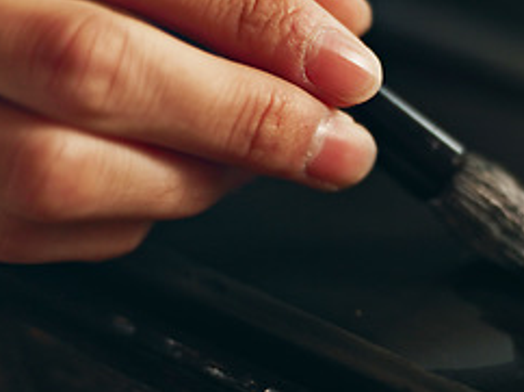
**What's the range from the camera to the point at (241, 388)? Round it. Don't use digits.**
Twenty-four centimetres

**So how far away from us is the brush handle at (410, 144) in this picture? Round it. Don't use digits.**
Twenty-six centimetres

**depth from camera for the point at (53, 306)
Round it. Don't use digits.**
Twenty-five centimetres

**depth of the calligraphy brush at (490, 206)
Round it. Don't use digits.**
Twenty-six centimetres

